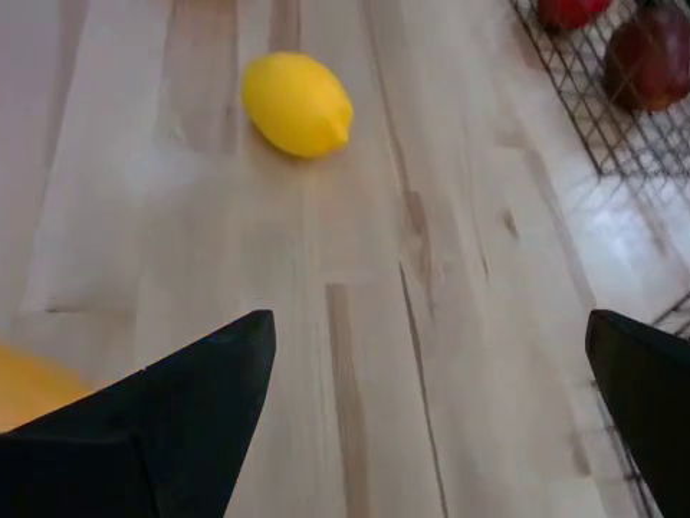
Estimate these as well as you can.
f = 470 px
Tell me if the tool tip is pointed at the yellow lemon near (293, 95) with no more than 40 mm of miss. Return a boolean.
=> False
